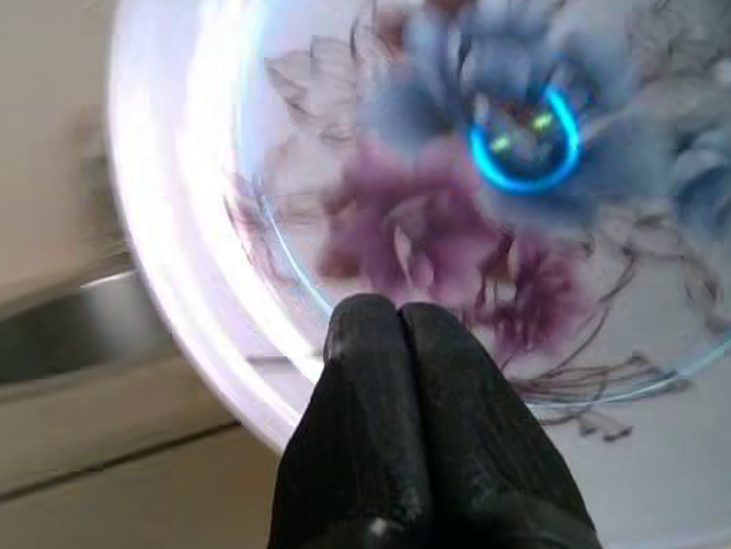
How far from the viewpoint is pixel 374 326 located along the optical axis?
8.1 centimetres

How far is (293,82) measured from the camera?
153 mm

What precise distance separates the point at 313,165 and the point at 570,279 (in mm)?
71

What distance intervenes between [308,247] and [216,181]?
0.099 ft

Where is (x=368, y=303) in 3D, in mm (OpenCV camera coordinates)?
(0, 5, 91)

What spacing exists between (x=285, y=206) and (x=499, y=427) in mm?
101

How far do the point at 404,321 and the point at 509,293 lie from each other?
0.06m

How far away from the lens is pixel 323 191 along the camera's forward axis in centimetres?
15.3

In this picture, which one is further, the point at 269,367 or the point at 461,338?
the point at 269,367

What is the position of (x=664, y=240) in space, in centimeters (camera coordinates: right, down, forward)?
(7.2, -0.8, 14.1)

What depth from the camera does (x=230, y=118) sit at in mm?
154

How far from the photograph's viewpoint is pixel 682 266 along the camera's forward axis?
0.463ft

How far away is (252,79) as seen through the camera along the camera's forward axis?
6.05 inches

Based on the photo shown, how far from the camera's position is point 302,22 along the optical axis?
15.2cm

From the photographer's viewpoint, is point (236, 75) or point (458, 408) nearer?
point (458, 408)

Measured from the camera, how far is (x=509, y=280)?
141 millimetres

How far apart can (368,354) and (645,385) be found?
0.304ft

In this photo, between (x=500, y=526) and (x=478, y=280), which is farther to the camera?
(x=478, y=280)

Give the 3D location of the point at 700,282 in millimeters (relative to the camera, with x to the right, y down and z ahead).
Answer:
(81, 2, 141)

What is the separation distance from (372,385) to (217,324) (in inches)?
3.47

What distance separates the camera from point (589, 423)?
0.14m
